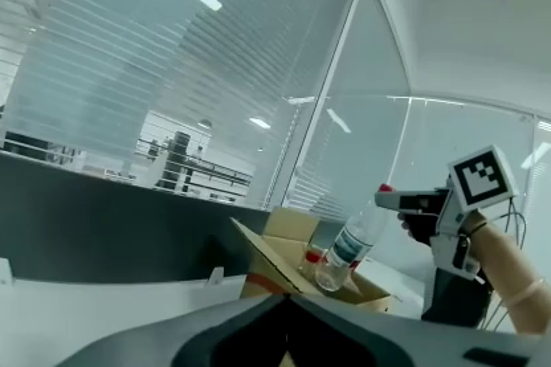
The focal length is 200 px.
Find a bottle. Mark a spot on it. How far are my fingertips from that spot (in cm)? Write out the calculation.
Where the fingertips would meet: at (297, 284), depth ≈ 11.0 cm
Bottle: at (358, 235), depth ≈ 31.9 cm
Forward = object depth - fingertip depth = 31.9 - 11.0 = 20.9 cm
Right of the fingertips ≈ 11.6 cm
Down from the fingertips ≈ 1.7 cm
Distance = √(forward² + right² + down²) = √(20.9² + 11.6² + 1.7²) = 24.0 cm
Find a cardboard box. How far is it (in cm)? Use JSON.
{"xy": [270, 256], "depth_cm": 31.9}
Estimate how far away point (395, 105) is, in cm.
140.3
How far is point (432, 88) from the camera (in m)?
1.49
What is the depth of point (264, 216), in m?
0.66
